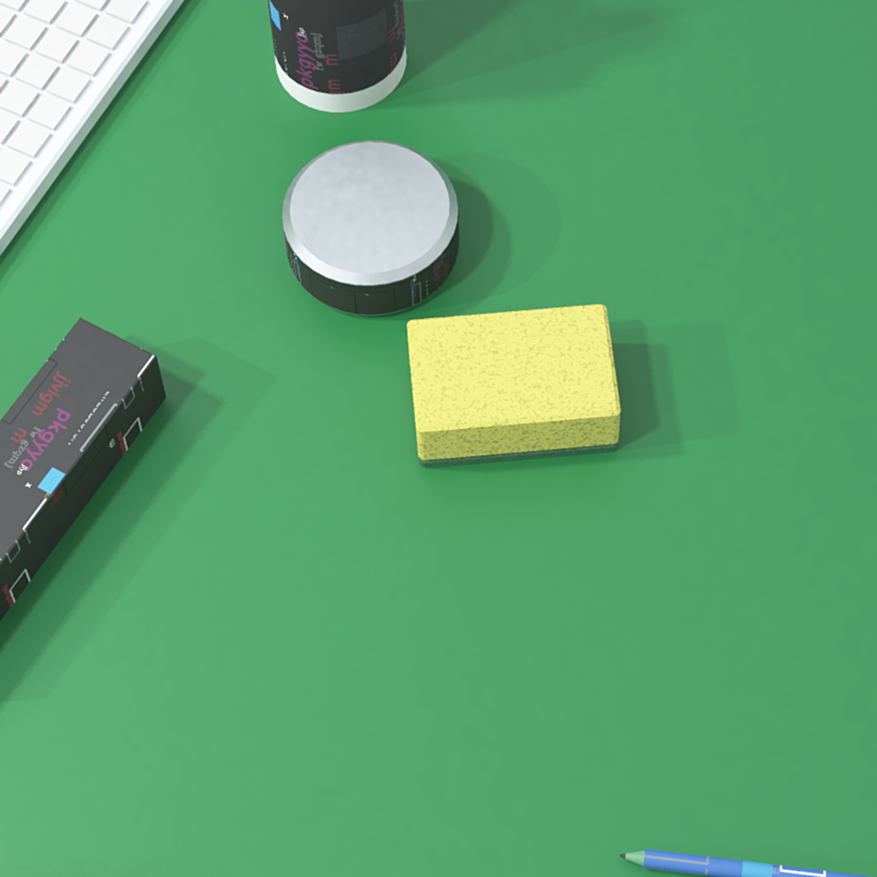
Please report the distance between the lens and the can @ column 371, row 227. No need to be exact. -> About 1.2m.
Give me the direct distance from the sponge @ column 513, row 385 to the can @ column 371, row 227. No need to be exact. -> About 0.1m.
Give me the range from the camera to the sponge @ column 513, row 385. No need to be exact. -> About 1.2m.
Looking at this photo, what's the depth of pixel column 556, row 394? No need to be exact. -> About 1.2m.
